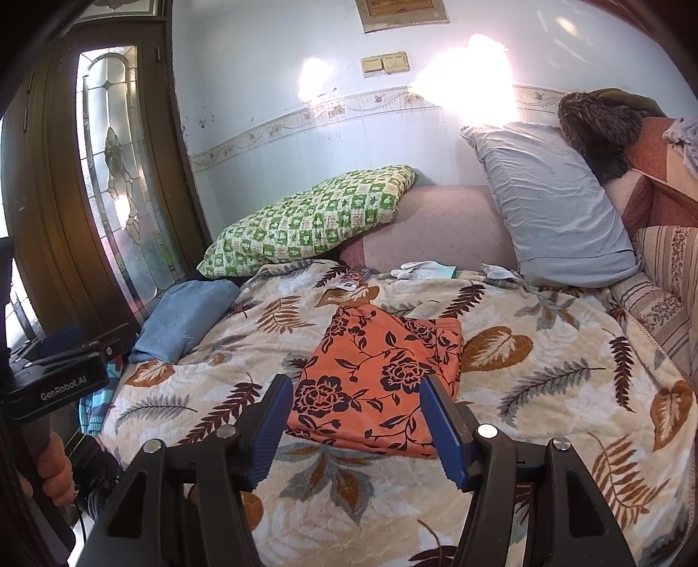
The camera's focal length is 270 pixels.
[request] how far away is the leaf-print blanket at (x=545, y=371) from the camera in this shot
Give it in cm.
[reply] The z-distance from the camera to the leaf-print blanket at (x=545, y=371) is 36.5 centimetres.
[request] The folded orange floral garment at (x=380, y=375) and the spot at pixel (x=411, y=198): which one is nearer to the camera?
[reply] Comparing how far the folded orange floral garment at (x=380, y=375) and the spot at pixel (x=411, y=198) are from the camera, the nearer is the folded orange floral garment at (x=380, y=375).
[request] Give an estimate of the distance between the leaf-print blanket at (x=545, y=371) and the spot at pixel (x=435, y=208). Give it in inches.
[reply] A string stretched from the leaf-print blanket at (x=545, y=371) to the spot at pixel (x=435, y=208) would measure 20.8 inches.
